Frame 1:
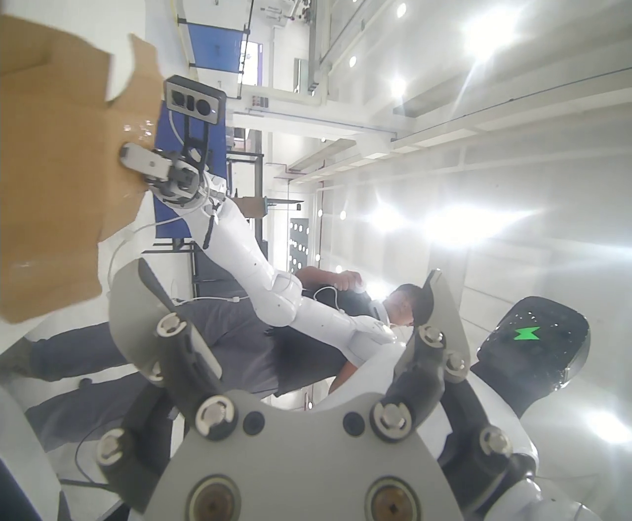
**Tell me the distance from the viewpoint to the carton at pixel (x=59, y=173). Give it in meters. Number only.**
0.14

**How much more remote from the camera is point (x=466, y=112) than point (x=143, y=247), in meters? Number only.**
3.69

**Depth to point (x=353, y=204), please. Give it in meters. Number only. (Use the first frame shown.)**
6.90

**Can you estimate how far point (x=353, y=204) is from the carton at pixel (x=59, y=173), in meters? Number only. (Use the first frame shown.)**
7.10

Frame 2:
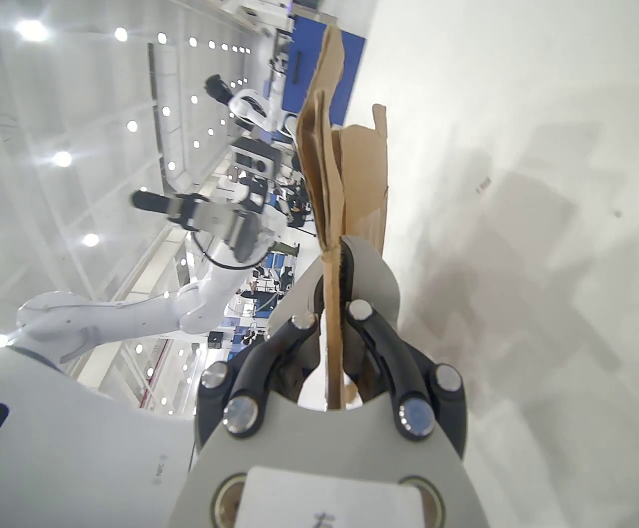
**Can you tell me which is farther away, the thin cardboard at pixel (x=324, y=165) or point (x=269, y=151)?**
point (x=269, y=151)

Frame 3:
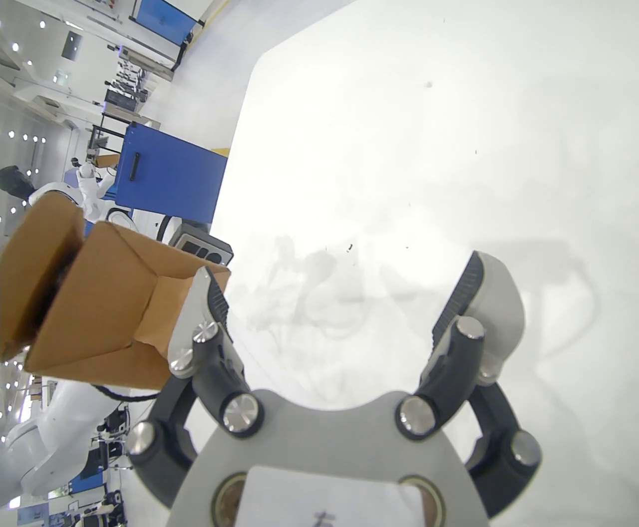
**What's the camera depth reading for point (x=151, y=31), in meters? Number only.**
4.08

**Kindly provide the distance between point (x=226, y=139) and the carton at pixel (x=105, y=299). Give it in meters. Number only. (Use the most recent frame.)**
2.80

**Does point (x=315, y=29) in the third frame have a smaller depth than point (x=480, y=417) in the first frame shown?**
no

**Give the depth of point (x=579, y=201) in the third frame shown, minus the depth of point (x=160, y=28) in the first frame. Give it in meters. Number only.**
-2.53

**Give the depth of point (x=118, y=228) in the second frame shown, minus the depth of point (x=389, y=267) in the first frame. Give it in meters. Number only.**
-1.74

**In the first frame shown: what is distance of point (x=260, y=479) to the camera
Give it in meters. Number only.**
0.05

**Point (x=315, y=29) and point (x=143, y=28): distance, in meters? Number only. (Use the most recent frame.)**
6.18

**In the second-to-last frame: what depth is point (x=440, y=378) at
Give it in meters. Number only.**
0.07

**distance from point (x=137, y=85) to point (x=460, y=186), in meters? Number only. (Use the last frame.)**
6.86

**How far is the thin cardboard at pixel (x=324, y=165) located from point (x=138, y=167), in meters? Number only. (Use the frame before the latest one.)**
5.93

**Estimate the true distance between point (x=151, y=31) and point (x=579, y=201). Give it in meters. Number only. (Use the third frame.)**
6.65

